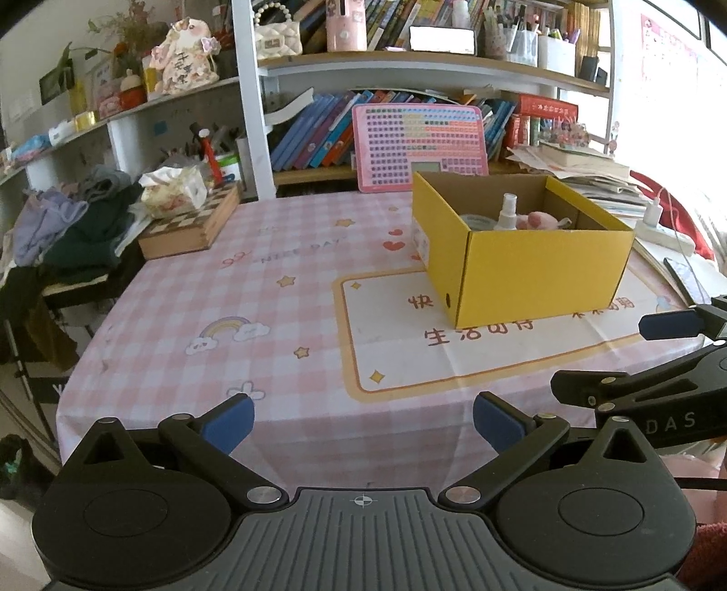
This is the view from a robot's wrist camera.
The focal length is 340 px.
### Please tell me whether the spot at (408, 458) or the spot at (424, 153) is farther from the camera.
the spot at (424, 153)

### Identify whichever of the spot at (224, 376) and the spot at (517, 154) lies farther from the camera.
the spot at (517, 154)

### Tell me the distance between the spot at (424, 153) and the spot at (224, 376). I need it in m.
around 0.654m

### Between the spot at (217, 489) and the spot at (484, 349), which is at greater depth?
the spot at (484, 349)

